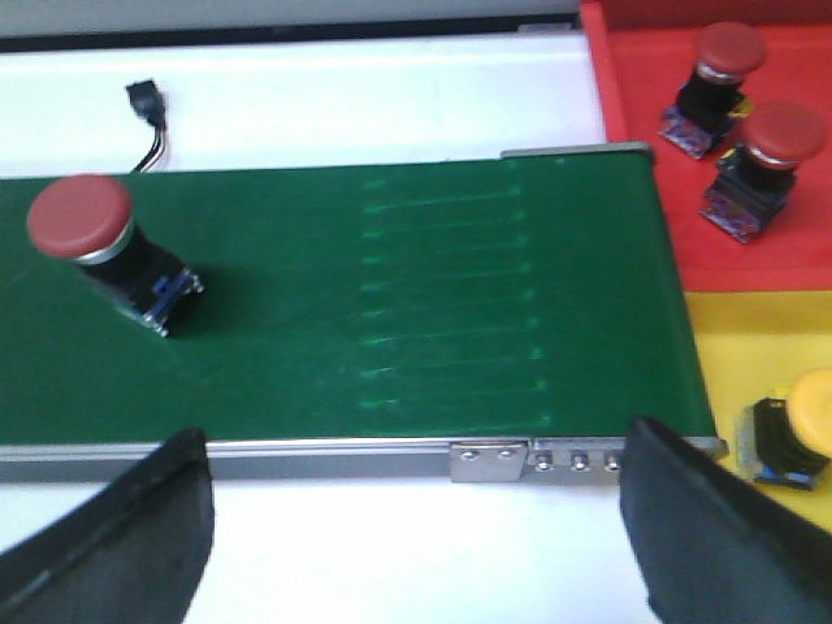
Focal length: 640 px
Drag the red button seen at column 781, row 129 horizontally toward the nearest side edge of the frame. Which of its sides is at the front, left or right? Answer: Right.
After exchanging the two side halves of this picture, would the left half contain the red cap seen at column 79, row 215? Answer: No.
